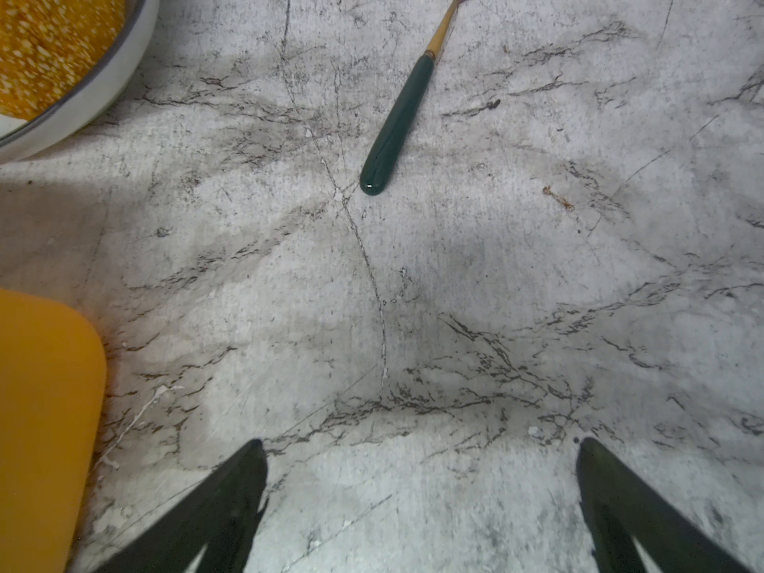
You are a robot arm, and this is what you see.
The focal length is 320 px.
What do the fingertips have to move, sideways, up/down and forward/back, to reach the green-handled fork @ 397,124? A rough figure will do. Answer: Left: 2 centimetres, up: 8 centimetres, forward: 13 centimetres.
